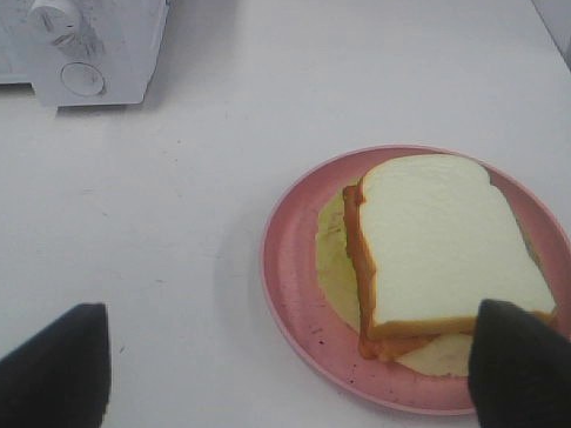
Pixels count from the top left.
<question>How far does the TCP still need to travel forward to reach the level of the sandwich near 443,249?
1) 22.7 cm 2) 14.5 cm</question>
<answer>1</answer>
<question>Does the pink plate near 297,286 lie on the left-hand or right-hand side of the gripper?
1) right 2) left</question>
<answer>1</answer>
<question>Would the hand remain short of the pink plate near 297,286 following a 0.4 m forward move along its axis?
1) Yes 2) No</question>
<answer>2</answer>
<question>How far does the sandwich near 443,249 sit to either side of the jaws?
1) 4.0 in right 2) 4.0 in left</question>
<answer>1</answer>
